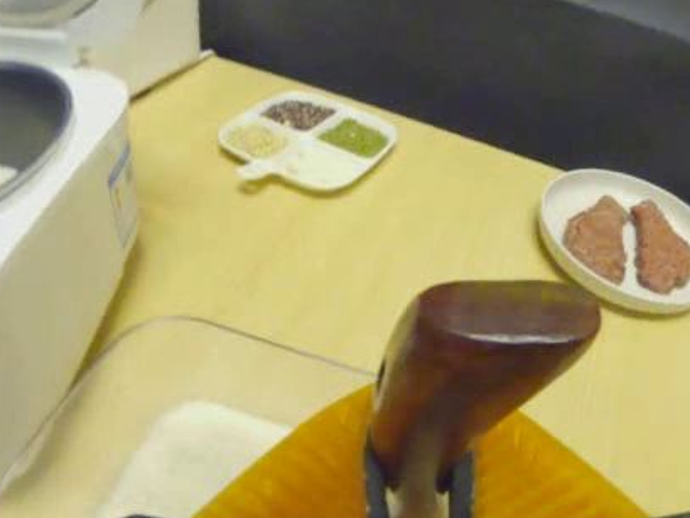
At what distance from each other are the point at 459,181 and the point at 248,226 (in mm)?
226

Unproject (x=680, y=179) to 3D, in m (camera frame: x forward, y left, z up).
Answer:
(0.623, -0.449, 0.108)

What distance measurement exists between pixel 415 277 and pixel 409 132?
255mm

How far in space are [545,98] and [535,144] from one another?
0.073 meters

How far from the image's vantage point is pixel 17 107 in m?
0.317

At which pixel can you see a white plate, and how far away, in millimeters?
(631, 242), 484 millimeters

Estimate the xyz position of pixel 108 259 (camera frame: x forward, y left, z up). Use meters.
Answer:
(0.324, 0.150, -0.005)

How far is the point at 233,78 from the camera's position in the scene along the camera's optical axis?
676 mm

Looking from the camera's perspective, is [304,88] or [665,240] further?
[304,88]

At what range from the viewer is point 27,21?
288mm

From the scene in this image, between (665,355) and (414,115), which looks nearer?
(665,355)

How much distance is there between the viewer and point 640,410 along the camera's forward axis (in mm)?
337

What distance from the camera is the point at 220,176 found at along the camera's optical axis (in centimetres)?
50.5

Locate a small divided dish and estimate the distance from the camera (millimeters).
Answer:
(309,140), 550 millimeters

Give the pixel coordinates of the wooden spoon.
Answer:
(466, 370)

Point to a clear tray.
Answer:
(154, 437)

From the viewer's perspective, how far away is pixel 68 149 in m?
0.253

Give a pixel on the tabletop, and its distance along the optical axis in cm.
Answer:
(407, 252), 45.4 cm

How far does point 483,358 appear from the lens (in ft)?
0.253

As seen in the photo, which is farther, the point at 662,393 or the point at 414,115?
the point at 414,115

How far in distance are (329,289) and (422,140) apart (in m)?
0.273

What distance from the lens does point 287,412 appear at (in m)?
0.324
